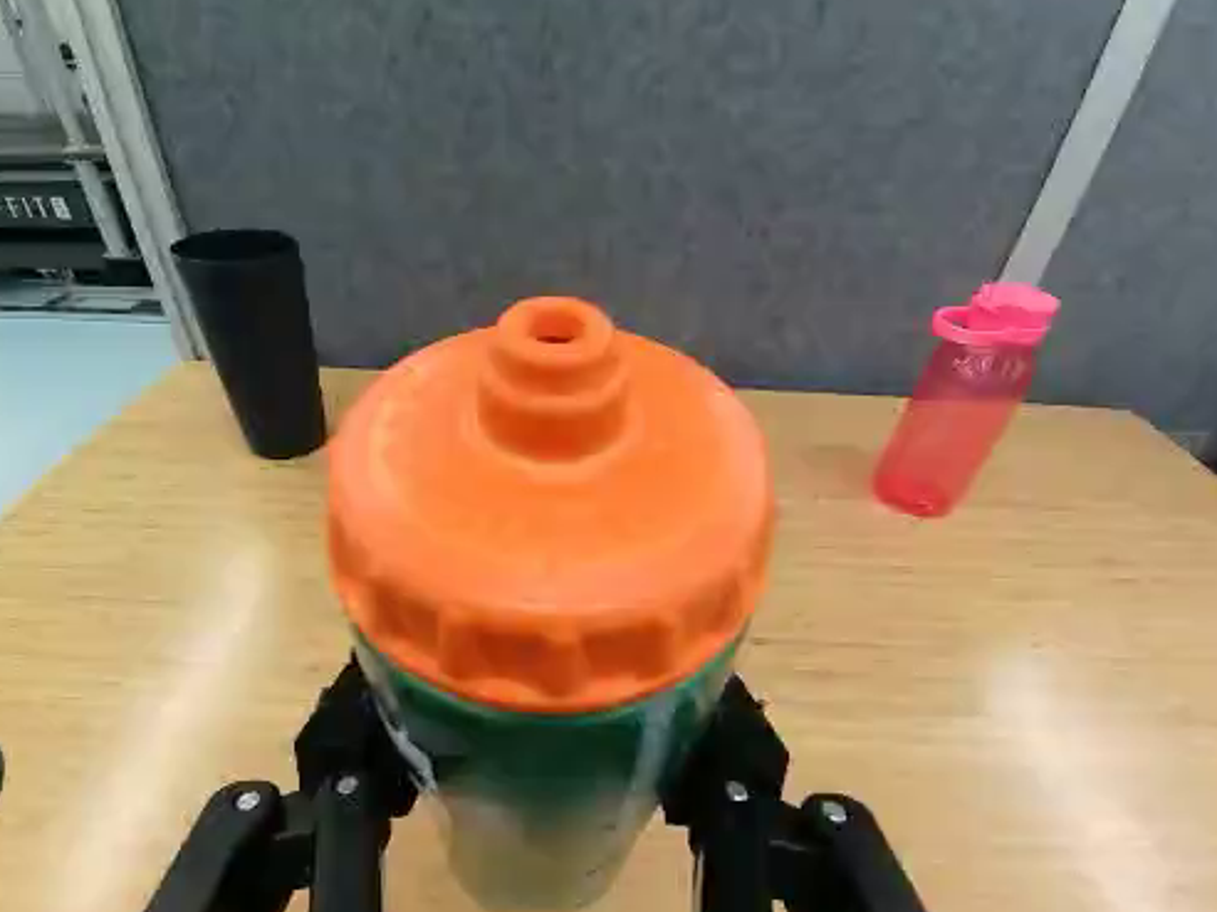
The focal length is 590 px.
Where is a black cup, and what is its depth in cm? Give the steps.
Position in the image: (238, 273)
Edges: (212, 357), (307, 323)
Apparent span = √((307 - 212)² + (357 - 323)²) = 101 px
True span ≈ 7.4 cm
Depth = focal length × true span / apparent span = 590 × 7.4 / 101 = 43.2 cm
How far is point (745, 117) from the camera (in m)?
0.503
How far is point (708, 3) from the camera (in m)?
0.455
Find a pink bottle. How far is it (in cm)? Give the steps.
Position in the image: (970, 389)
Edges: (918, 513), (1006, 284)
Apparent span = √((1006 - 918)² + (513 - 284)²) = 245 px
True span ≈ 16.9 cm
Depth = focal length × true span / apparent span = 590 × 16.9 / 245 = 40.7 cm
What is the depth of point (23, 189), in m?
2.090
